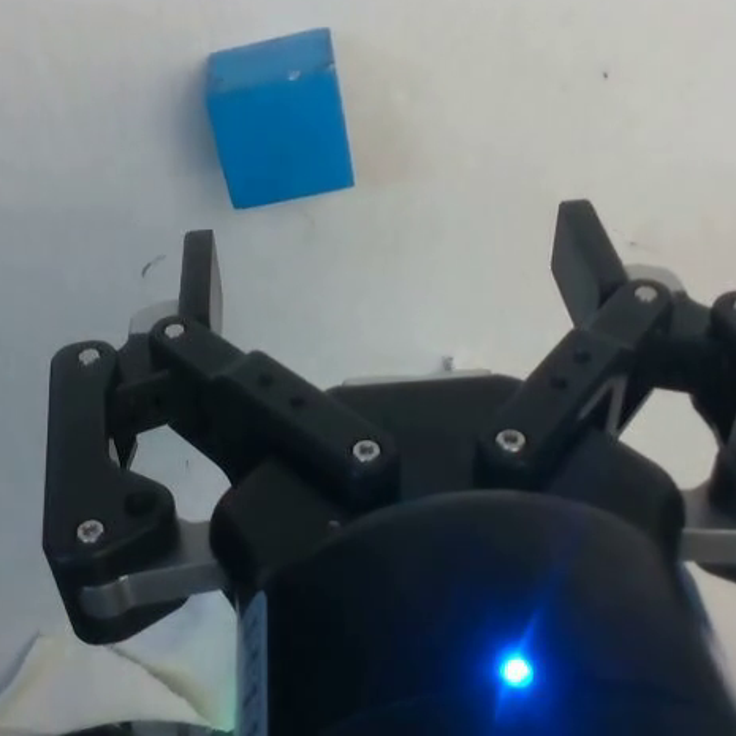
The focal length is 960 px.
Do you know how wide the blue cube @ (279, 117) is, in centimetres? approx. 4.9 cm
